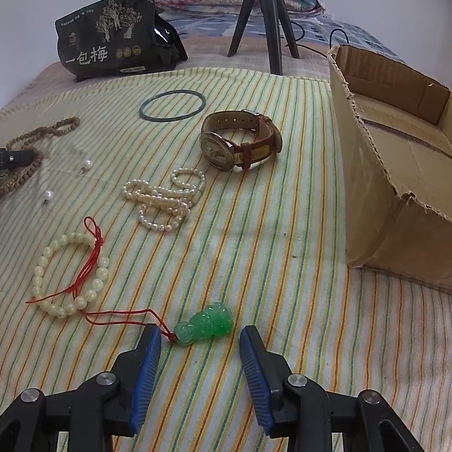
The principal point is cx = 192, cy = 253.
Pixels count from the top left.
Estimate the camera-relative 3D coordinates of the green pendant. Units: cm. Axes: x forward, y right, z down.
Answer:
(12.4, 0.4, 3.0)
